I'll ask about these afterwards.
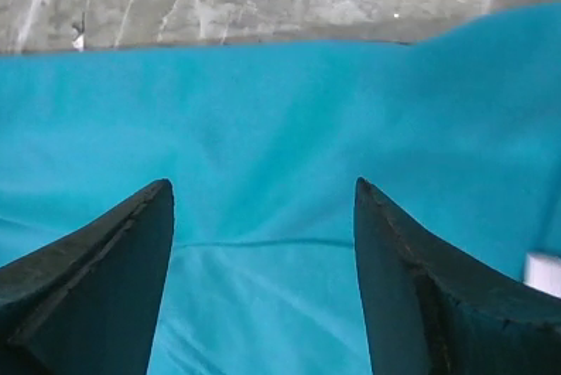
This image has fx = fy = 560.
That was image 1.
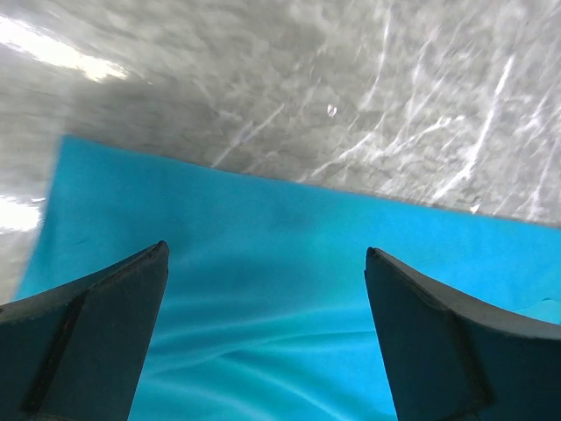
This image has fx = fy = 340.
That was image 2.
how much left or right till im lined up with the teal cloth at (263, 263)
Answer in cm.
left by 0.5
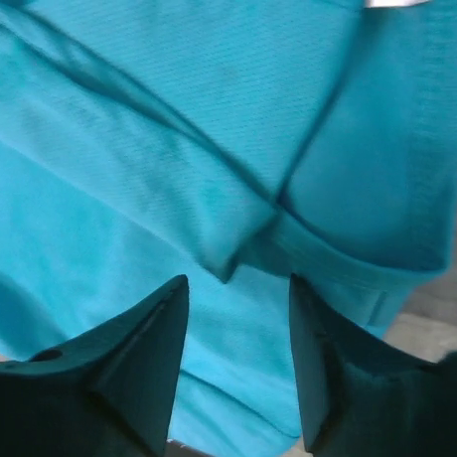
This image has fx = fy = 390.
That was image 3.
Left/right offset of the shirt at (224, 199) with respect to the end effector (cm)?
left by 0.4
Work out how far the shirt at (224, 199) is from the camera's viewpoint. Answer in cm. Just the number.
13.6
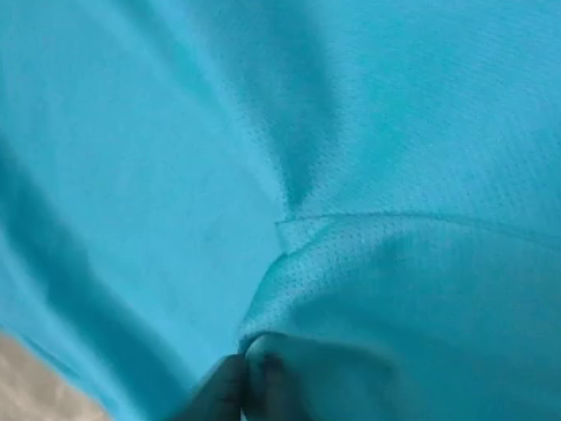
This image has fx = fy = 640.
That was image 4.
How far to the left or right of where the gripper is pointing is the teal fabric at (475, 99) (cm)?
right by 5.2
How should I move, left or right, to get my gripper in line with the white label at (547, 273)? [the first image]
right
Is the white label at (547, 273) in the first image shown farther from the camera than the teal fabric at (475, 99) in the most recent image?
Yes
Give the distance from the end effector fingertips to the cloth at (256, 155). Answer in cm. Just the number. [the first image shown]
10.1
